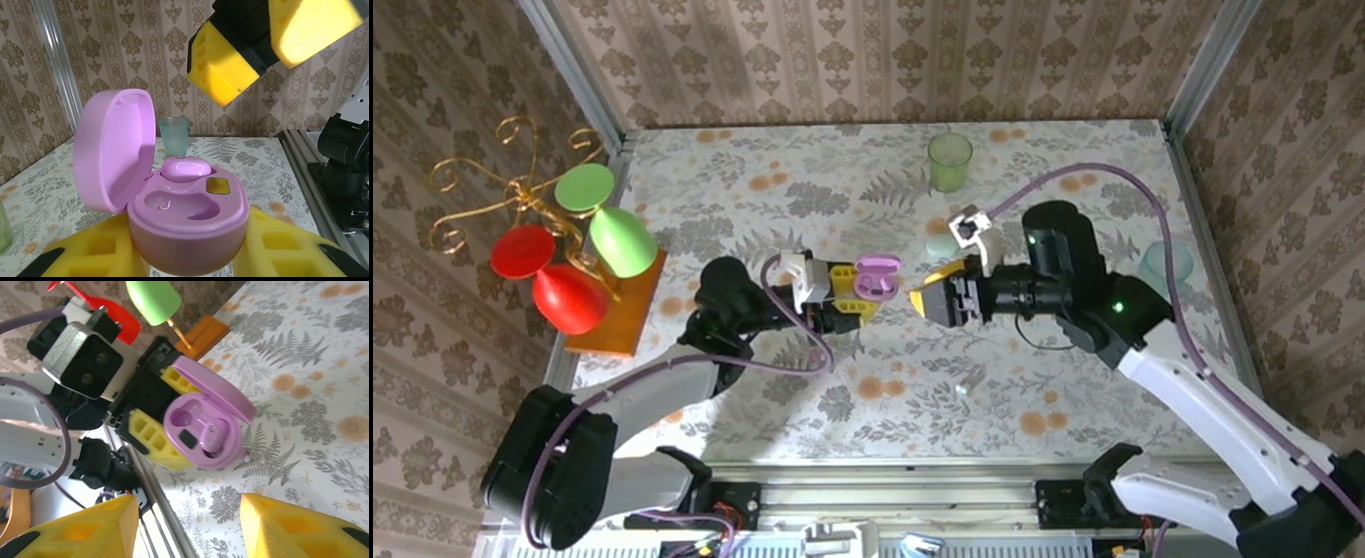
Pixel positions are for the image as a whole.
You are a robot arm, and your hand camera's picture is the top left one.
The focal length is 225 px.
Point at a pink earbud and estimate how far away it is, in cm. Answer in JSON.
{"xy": [185, 168], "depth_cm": 9.1}
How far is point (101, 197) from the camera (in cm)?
6.0
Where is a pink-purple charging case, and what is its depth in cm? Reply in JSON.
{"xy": [184, 225], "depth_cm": 5.8}
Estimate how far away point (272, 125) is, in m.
0.726
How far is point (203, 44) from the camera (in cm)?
15.5
